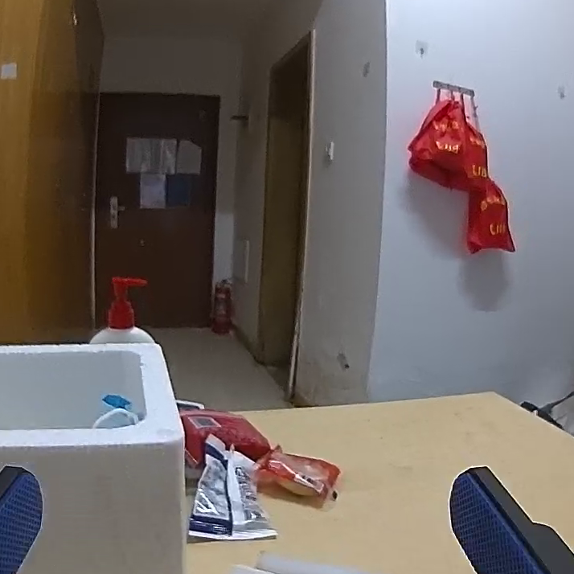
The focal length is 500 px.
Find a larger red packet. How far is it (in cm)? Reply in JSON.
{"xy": [221, 430], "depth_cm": 49.9}
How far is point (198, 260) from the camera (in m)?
4.276
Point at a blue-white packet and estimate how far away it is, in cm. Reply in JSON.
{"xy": [230, 495], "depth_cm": 43.3}
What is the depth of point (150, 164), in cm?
401.1
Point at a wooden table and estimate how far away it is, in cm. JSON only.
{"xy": [443, 476], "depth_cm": 50.8}
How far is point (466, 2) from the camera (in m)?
1.603
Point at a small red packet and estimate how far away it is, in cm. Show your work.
Pixel: (300, 473)
Edge pixels: (256, 464), (335, 486)
Apparent span = √((335 − 256)² + (486 − 464)²) = 82 px
Real span ≈ 8.2 cm
Distance from the camera = focal length × real span / apparent span = 500 × 8.2 / 82 = 50.0 cm
